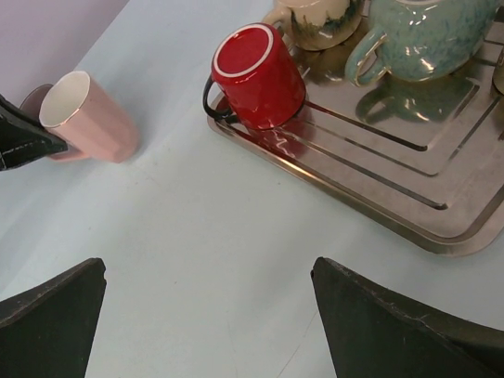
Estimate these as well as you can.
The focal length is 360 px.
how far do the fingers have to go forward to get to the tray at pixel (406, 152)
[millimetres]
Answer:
196
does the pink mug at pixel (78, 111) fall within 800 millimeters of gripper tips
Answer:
yes
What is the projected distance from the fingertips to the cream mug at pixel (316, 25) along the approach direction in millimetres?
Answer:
345
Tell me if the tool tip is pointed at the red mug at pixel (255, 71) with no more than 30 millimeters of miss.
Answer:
no
